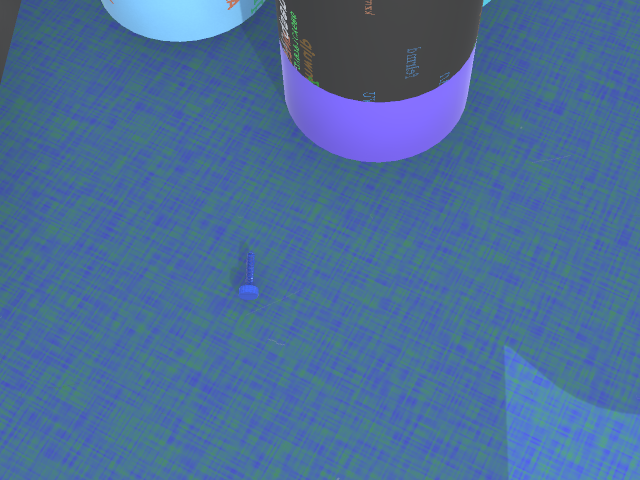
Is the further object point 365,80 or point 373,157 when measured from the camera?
point 373,157

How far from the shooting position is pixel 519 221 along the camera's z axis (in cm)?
38.9

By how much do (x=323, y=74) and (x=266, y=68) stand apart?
0.227ft

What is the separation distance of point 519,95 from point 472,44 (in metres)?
0.053

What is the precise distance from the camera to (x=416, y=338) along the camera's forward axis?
14.46 inches

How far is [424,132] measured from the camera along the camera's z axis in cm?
39.3

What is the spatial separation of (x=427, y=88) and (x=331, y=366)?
10.6 cm

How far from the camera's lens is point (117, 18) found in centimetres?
43.1

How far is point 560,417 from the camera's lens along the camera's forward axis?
0.352m

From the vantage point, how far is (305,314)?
373 millimetres

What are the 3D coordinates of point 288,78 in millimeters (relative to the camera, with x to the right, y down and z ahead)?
(-12, -62, 392)

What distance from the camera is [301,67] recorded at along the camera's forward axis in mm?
371

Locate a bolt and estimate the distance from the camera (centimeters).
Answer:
(248,287), 37.1 centimeters

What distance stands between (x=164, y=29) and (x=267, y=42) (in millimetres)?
44

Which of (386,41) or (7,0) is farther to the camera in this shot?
(7,0)

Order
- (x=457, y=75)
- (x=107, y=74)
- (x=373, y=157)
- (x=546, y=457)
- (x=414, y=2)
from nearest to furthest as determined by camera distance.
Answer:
(x=414, y=2)
(x=546, y=457)
(x=457, y=75)
(x=373, y=157)
(x=107, y=74)

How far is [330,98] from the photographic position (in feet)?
1.227

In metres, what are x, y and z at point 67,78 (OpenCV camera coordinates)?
(-0.106, -0.068, 0.428)
